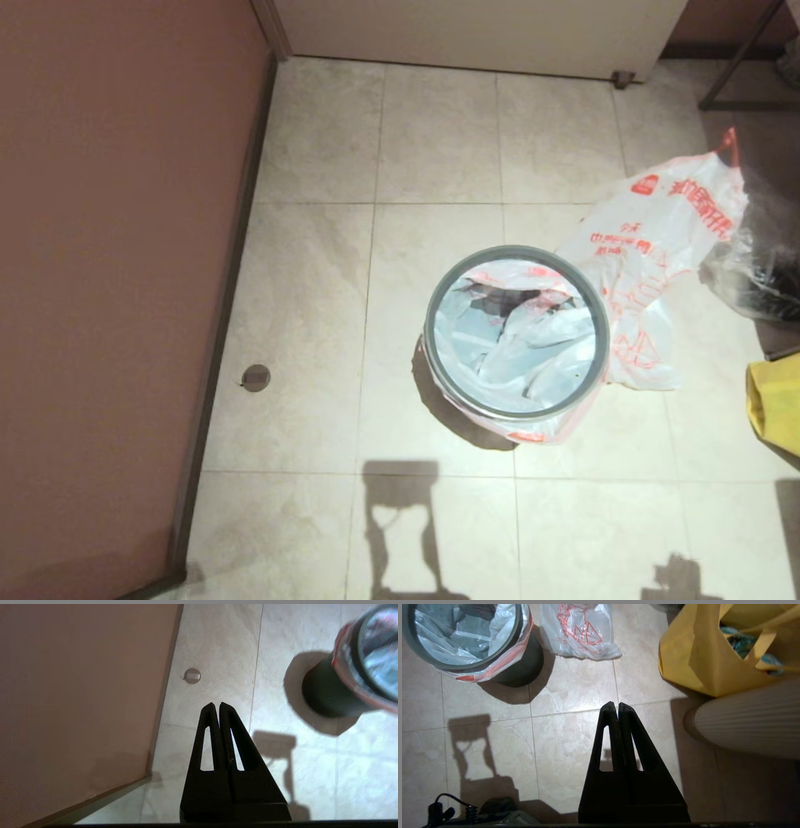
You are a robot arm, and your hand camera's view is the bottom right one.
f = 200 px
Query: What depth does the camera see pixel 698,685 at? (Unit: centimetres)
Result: approx. 57.8 centimetres
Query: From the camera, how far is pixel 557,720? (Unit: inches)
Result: approx. 27.1 inches
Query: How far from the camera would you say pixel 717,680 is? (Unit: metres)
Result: approx. 0.508 metres
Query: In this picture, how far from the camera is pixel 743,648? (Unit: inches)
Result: approx. 19.6 inches
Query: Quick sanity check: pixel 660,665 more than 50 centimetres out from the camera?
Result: yes
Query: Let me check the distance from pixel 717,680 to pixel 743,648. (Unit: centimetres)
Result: approx. 10.0 centimetres
